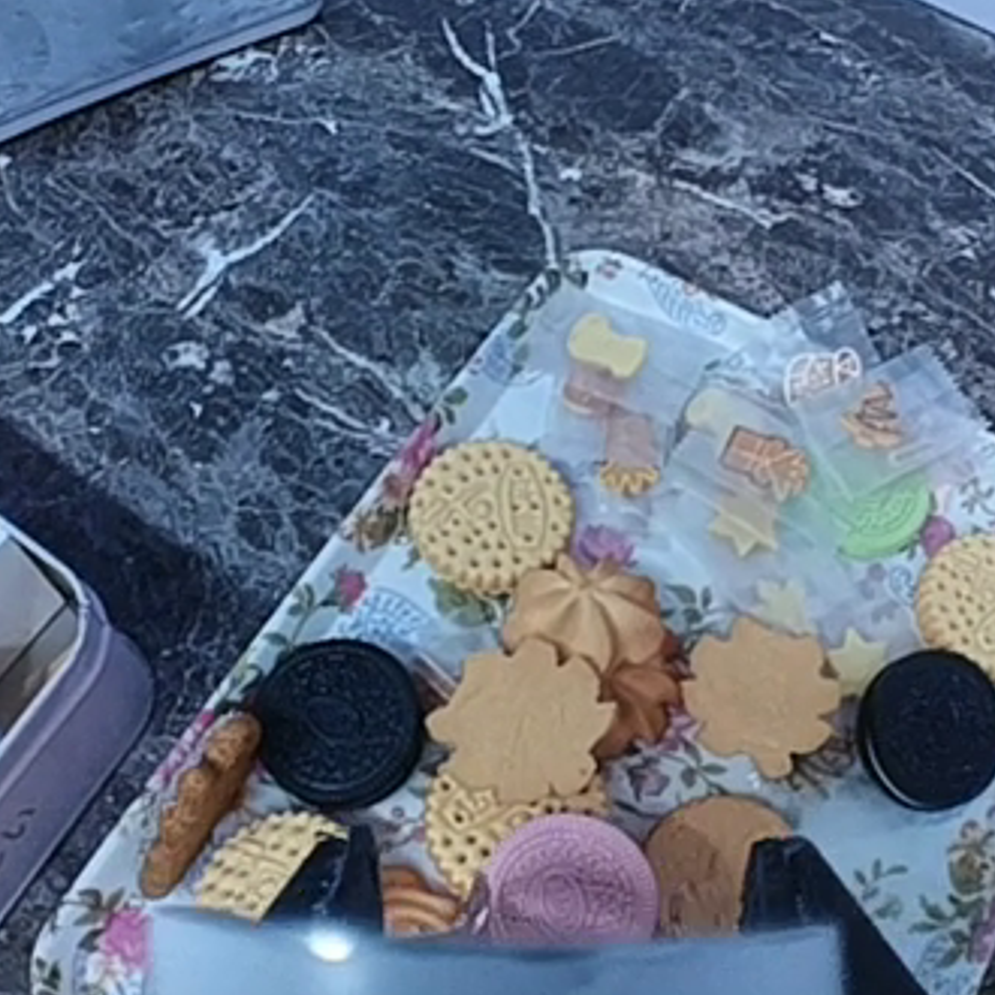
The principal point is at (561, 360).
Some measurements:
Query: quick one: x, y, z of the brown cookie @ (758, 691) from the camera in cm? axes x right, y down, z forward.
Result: (5.3, 8.8, 26.3)
